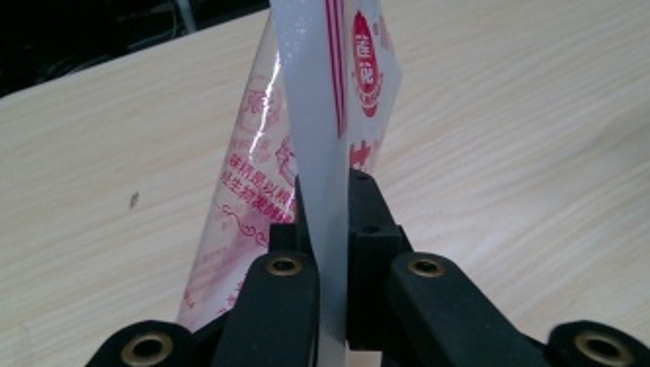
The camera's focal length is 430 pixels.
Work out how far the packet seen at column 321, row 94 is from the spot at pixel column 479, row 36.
38.8 cm
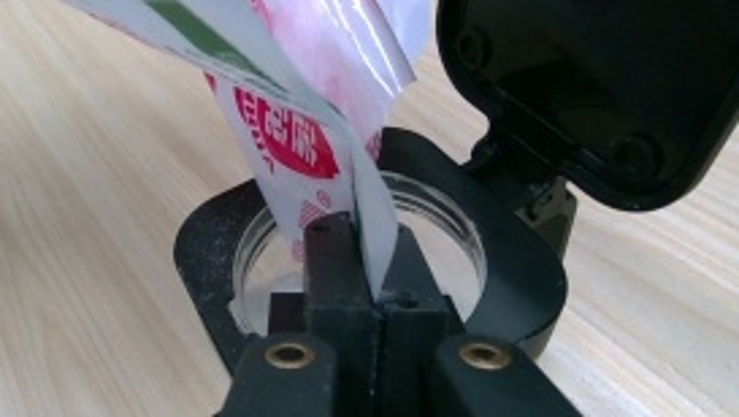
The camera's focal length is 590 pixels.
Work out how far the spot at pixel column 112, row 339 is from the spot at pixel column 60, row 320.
2.6 cm
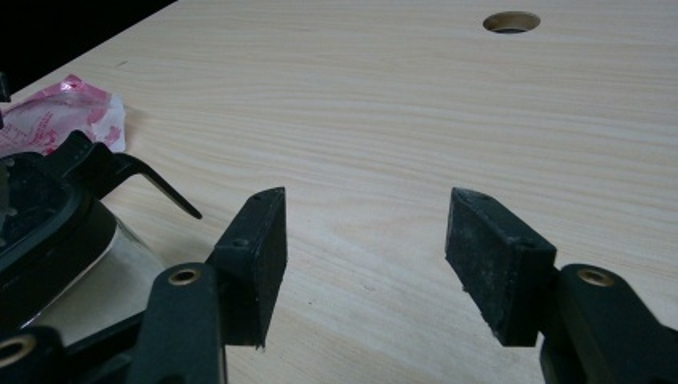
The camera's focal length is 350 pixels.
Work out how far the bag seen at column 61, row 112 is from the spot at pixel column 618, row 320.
36.7 cm
